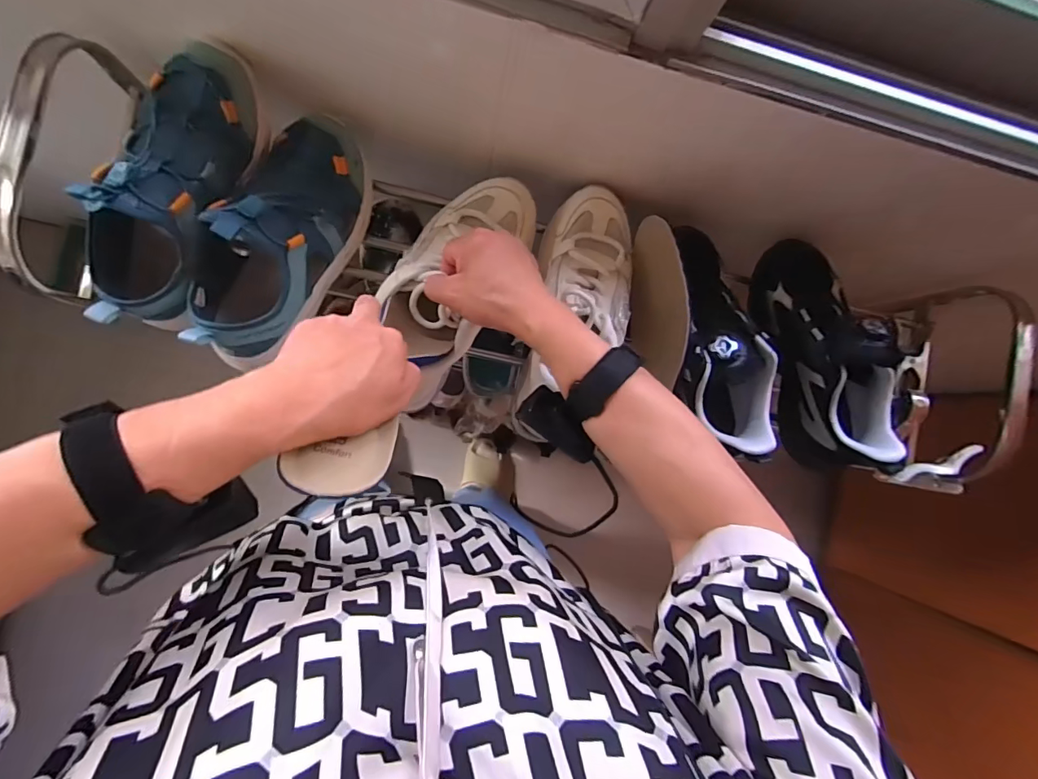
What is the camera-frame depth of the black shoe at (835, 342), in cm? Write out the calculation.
Edge pixels: (800, 239), (860, 467)
Real span across the view ≈ 25.6 cm
Span in pixels = √((860 − 800)² + (467 − 239)²) = 236 px
Focal length ≈ 470 px
Distance = focal length × real span ÷ span in pixels = 470 × 25.6 ÷ 236 = 51.0 cm
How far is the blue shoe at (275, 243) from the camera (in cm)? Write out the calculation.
Edge pixels: (359, 147), (178, 336)
Real span across the view ≈ 23.6 cm
Span in pixels = √((359 − 178)² + (336 − 147)²) = 262 px
Distance = focal length × real span ÷ span in pixels = 470 × 23.6 ÷ 262 = 42.3 cm
